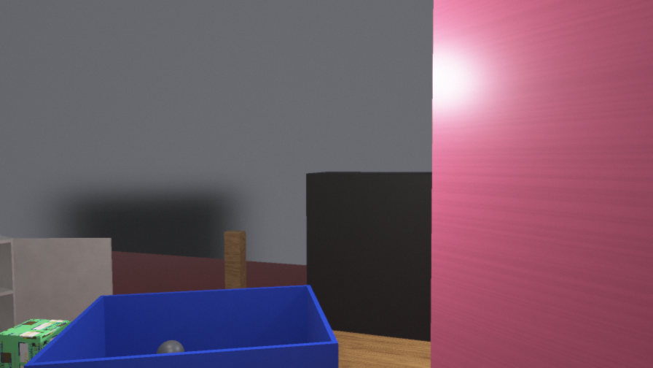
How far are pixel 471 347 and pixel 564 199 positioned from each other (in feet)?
0.446

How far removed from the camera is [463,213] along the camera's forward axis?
0.348 m

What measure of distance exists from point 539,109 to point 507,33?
58 millimetres

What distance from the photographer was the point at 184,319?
0.886 metres

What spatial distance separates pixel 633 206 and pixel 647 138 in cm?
3.7

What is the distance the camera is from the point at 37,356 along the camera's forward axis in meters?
0.597

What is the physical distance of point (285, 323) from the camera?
0.919 metres

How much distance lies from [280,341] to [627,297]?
0.757 meters

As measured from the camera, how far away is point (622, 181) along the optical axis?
0.256m

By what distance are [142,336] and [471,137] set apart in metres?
0.777

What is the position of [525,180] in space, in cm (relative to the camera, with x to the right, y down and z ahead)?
(13.3, -0.2, 30.5)

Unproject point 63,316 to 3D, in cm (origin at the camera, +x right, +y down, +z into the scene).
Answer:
(-116.1, 58.4, 201.6)

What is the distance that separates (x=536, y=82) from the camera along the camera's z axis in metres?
0.296

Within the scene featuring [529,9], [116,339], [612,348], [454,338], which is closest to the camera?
[612,348]

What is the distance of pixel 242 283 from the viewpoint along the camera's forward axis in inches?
104.77

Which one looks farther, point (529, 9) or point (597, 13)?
point (529, 9)

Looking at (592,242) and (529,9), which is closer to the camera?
(592,242)

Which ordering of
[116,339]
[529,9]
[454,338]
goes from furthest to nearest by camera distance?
[116,339]
[454,338]
[529,9]

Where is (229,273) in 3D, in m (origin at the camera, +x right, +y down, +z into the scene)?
(-0.562, 0.520, 2.656)

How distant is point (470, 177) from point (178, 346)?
0.568 metres

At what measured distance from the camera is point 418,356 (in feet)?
3.614

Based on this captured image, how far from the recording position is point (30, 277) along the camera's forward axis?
2.007 m

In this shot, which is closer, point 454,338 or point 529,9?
point 529,9
